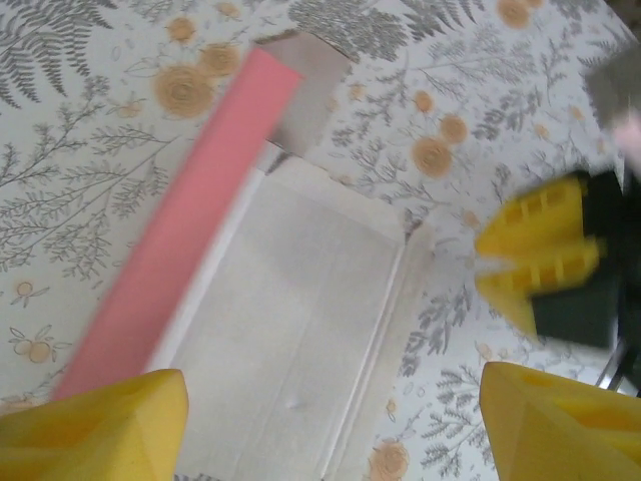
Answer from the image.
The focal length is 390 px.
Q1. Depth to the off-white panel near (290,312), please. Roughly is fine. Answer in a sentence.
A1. The camera is 12 inches from the off-white panel near (290,312).

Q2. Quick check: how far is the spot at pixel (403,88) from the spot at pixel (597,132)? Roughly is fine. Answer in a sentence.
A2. I get 9 inches.

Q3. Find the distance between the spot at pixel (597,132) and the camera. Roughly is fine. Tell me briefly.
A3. Close to 17 inches.

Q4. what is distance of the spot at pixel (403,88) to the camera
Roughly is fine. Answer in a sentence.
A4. It's about 14 inches away.

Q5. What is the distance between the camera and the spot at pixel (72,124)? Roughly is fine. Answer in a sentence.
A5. Its depth is about 11 inches.

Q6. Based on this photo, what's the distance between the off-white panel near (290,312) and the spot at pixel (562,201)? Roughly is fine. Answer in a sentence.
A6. I get 8 inches.

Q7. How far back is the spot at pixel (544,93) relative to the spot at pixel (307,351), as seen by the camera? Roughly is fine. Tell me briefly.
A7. Roughly 5 inches farther from the camera.

